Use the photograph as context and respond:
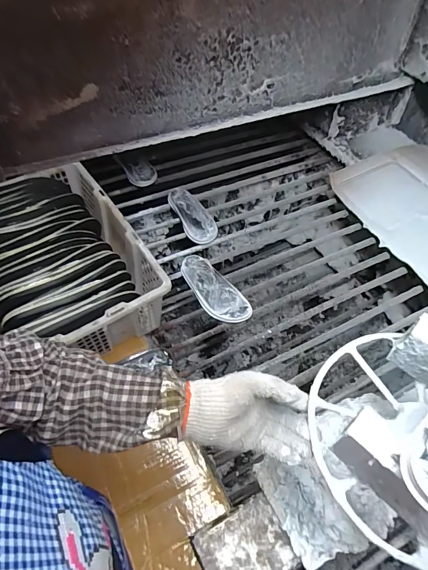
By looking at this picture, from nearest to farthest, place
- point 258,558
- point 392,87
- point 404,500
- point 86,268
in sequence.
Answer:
point 404,500 < point 258,558 < point 86,268 < point 392,87

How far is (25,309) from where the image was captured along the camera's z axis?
2.038ft

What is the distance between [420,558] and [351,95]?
1264mm

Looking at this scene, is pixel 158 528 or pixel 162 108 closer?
pixel 158 528

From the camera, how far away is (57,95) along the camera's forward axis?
0.813m

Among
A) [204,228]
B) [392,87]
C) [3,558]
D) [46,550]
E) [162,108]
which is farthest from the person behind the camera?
[392,87]

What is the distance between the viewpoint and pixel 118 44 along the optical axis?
2.613ft

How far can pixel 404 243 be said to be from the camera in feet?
3.341

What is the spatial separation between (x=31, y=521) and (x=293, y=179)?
123.0 cm

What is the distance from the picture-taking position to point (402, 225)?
104.6 centimetres

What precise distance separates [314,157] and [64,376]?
1.215 metres

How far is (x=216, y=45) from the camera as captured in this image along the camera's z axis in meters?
0.908

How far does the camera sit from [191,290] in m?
0.940

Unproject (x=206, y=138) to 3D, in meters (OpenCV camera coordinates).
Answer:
(-0.028, -0.528, 1.328)

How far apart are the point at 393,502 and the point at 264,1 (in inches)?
42.01

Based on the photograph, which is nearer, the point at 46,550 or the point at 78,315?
the point at 46,550

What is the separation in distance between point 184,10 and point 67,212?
0.525 m

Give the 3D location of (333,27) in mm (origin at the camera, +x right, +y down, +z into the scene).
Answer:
(330, -712, 1019)

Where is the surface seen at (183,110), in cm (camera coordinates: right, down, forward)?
(-8.2, -46.4, 97.9)

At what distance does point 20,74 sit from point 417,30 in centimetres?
117.3

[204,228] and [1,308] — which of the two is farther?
[204,228]

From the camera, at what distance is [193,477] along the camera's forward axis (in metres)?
0.632

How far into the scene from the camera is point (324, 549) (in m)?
0.540
